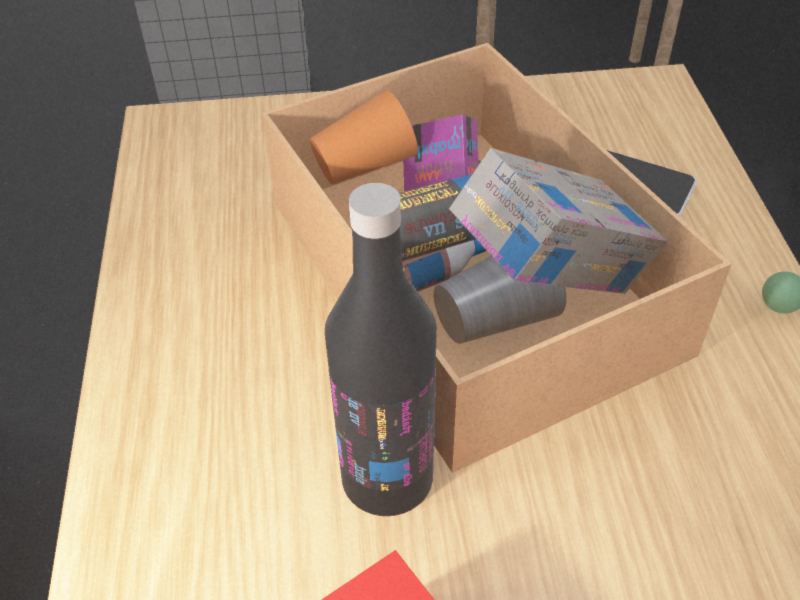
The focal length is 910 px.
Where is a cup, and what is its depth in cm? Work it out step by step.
Location: (365, 139)
Edges: (318, 163), (407, 119)
Size in pixels = sqrt((407 - 318)^2 + (163 - 119)^2) = 99 px
Actual size ≈ 9.4 cm
Distance = focal length * actual size / size in pixels = 910 * 9.4 / 99 = 86.4 cm
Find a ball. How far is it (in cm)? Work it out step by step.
Location: (782, 292)
Edges: (781, 272), (781, 312)
Size in pixels = 312 - 272 = 40 px
Actual size ≈ 3.7 cm
Distance = focal length * actual size / size in pixels = 910 * 3.7 / 40 = 84.2 cm
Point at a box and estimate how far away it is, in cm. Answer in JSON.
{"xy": [442, 151], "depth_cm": 89.0}
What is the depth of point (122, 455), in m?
0.77
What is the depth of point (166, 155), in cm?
103.9
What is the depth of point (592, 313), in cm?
86.2
